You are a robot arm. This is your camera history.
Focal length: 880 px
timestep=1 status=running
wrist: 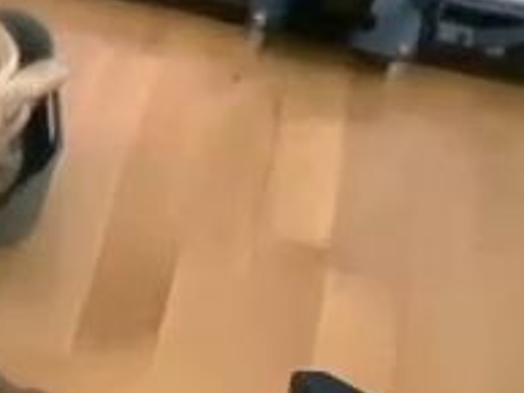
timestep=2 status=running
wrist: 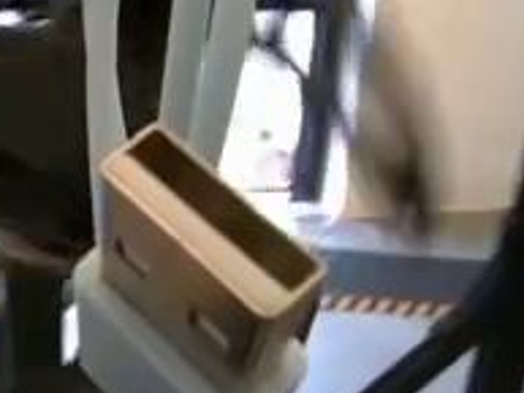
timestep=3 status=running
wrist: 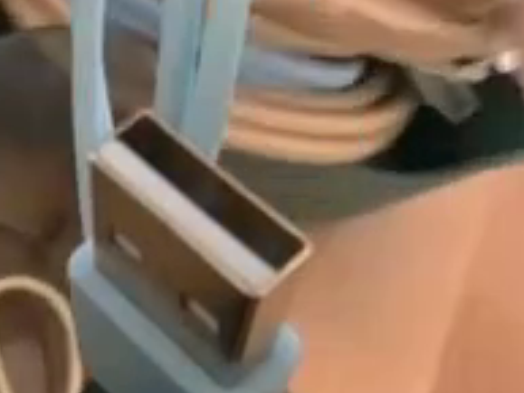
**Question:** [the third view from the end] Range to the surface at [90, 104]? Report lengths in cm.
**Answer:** 62.3 cm

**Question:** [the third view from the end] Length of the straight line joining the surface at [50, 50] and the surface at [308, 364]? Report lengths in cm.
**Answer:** 24.6 cm

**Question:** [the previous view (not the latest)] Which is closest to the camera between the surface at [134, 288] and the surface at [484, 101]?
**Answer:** the surface at [134, 288]

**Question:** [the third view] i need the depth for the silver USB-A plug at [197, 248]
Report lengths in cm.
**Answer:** 6.6 cm

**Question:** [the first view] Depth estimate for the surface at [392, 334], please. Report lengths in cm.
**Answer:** 56.2 cm

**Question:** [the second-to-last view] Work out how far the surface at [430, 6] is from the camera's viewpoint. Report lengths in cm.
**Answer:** 336.7 cm

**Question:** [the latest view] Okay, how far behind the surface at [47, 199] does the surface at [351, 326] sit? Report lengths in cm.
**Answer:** 4.6 cm

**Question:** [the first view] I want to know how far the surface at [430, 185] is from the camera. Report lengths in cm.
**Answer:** 64.4 cm

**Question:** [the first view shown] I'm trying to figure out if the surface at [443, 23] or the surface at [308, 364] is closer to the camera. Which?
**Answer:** the surface at [308, 364]

